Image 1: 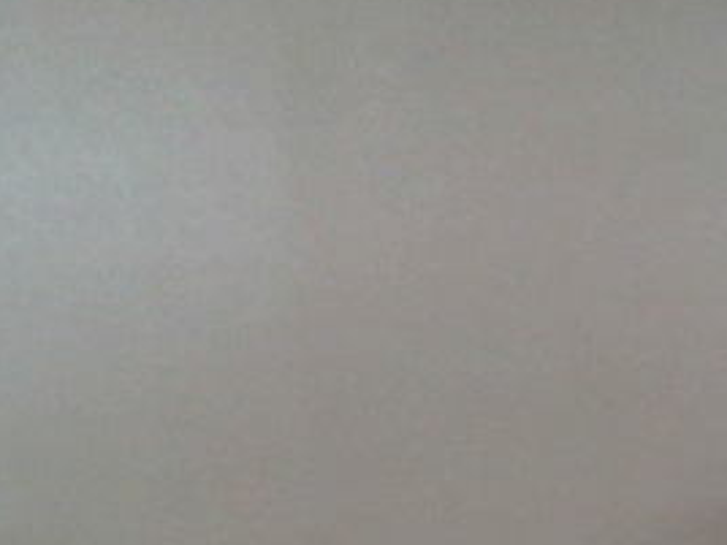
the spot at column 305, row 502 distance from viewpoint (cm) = 53.6
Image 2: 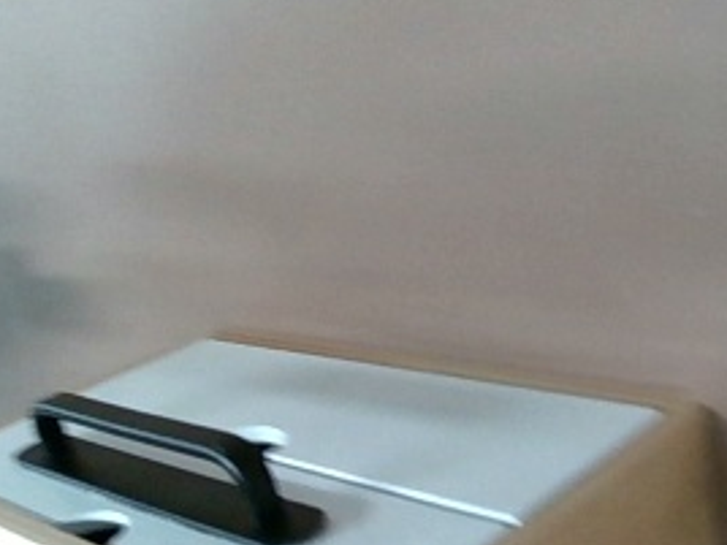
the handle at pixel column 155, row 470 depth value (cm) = 44.7
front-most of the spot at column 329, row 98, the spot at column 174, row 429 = spot at column 174, row 429
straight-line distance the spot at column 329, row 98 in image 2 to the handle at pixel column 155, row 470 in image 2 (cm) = 19.6
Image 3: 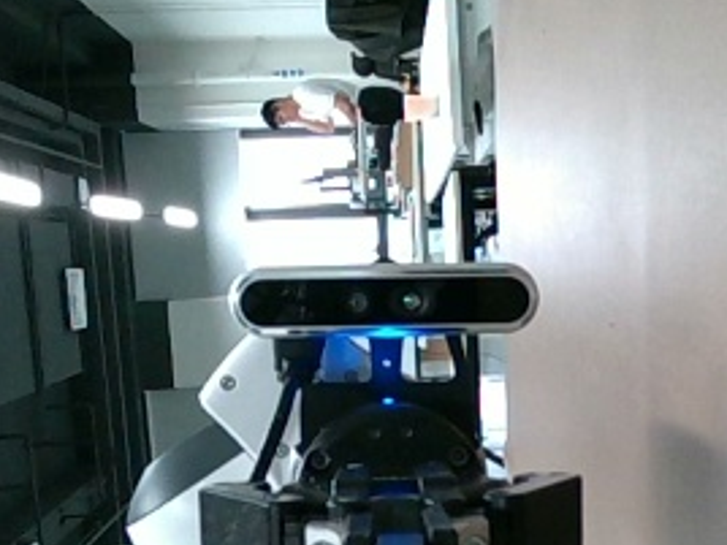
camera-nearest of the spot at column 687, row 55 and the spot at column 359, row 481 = spot at column 359, row 481
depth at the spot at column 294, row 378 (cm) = 37.7
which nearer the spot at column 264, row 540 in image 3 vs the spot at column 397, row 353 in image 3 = spot at column 264, row 540 in image 3
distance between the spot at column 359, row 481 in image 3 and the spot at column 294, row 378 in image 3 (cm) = 7.3
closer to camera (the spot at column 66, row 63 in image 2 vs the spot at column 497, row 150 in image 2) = spot at column 497, row 150 in image 2
